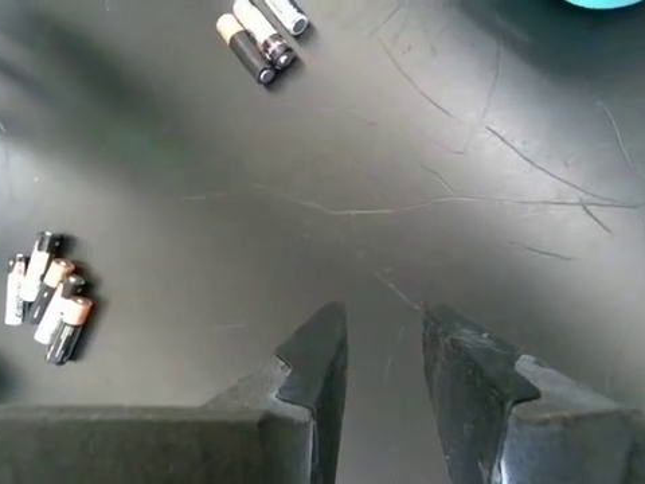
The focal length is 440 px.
Measured from the camera, the spot at <344, 86> is 252 millimeters away.
Looking through the camera, the spot at <159, 109> is about 303 millimeters away.
The direct distance between the spot at <59, 28> and the spot at <344, 86> works out to 250 millimeters.
The range from the camera to the spot at <214, 49> is 289 millimeters.
Of the two, the spot at <311, 277> and the spot at <59, 28>, the one nearest the camera is the spot at <311, 277>.
In camera coordinates, the spot at <569, 229> has a depth of 203 millimeters.
